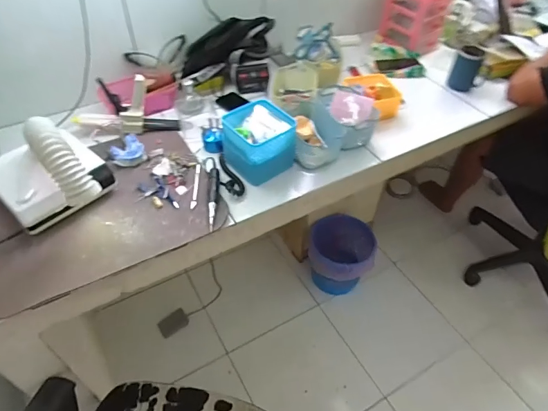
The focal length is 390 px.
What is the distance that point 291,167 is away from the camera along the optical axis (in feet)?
3.08

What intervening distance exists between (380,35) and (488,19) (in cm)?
46.9

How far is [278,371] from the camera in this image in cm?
137.0

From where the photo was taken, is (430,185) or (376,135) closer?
(376,135)

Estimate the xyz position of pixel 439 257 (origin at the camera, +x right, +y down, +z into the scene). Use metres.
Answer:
(0.738, 0.230, 1.746)

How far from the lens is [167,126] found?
1.03m

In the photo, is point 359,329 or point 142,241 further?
point 359,329

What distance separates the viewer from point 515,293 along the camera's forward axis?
61.06 inches

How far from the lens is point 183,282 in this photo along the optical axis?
158.4 cm

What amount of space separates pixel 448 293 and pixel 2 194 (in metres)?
1.58

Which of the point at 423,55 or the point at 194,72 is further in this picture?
the point at 423,55

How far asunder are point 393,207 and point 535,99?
2.888ft

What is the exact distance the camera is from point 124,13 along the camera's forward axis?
1008 mm

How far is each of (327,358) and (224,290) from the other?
47.9 centimetres

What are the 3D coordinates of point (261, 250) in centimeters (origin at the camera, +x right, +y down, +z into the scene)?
(-5.3, 19.9, 171.8)

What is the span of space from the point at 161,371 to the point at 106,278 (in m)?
0.81

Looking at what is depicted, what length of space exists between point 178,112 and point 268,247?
831mm

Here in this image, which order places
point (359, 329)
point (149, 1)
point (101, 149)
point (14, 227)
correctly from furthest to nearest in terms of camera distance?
point (359, 329) → point (149, 1) → point (101, 149) → point (14, 227)

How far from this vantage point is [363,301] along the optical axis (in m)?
1.63

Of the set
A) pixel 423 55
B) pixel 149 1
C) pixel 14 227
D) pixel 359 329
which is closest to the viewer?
pixel 14 227

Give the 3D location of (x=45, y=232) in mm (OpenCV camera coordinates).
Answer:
(-443, 52, 758)

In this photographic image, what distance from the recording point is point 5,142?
1011mm

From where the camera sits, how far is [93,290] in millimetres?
712
